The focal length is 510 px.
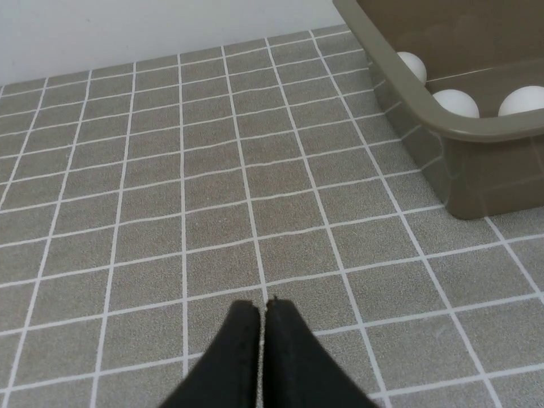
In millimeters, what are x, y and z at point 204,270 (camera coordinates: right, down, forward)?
(-42, 42, 319)

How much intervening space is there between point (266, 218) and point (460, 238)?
0.123 meters

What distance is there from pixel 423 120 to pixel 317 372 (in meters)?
0.204

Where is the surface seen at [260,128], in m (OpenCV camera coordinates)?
(-0.010, -0.064, 0.432)

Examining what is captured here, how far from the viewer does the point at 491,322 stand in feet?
0.893

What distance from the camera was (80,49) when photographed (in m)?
0.539

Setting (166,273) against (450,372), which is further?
(166,273)

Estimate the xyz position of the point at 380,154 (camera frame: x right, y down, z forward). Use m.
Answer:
(0.081, -0.037, 0.388)

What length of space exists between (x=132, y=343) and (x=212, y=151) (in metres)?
0.181

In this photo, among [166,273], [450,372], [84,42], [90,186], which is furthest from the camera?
[84,42]

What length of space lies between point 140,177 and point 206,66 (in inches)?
7.17

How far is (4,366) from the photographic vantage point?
28.0 cm

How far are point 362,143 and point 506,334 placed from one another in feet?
0.600

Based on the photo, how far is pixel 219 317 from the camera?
0.291 metres

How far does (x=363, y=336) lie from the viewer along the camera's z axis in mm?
273

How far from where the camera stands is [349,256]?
1.036 feet

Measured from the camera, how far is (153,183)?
0.390m

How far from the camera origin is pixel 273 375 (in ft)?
0.308

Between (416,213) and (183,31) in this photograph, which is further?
(183,31)

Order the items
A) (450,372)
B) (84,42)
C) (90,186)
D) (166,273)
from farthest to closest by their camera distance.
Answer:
(84,42), (90,186), (166,273), (450,372)

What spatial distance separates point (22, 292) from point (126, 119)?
0.661 feet

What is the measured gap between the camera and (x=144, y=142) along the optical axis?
436 millimetres

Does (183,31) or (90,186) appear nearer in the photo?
(90,186)
